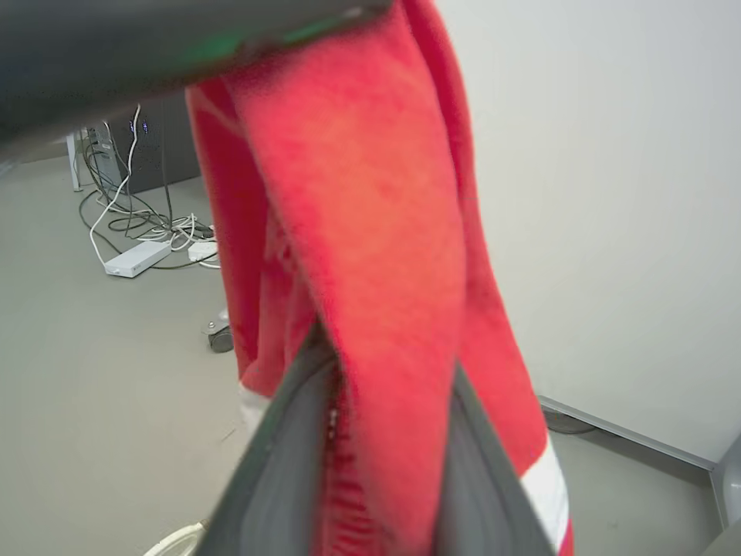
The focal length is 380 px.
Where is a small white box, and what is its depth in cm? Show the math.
Position in the image: (150, 252)
Edges: (111, 274), (168, 243)
Apparent span = √((168 − 111)² + (274 − 243)²) = 65 px
Physical span ≈ 19.5 cm
Depth = focal length × physical span / apparent span = 380 × 19.5 / 65 = 114.0 cm
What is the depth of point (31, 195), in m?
1.647
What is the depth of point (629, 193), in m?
0.491
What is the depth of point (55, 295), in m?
1.001
